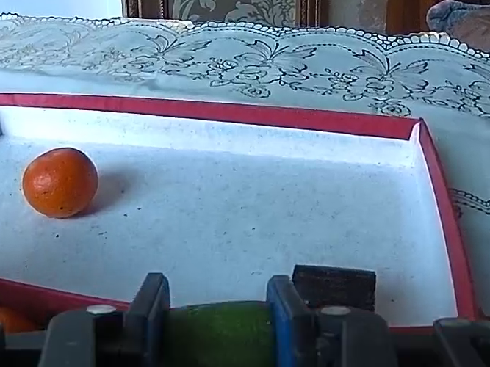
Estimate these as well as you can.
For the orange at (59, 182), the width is 43 mm.
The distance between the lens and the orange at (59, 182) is 292 mm.
